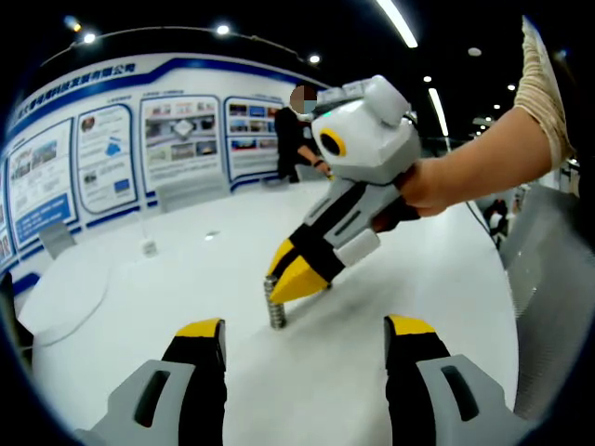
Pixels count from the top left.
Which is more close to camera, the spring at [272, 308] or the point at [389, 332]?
The point at [389, 332]
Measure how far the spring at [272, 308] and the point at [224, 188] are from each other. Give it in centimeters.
About 105.5 cm
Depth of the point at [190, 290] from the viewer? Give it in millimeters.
About 239 mm
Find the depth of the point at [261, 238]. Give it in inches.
About 16.4 in
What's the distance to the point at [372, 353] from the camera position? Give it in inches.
About 5.4 in
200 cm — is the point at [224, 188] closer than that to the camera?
Yes
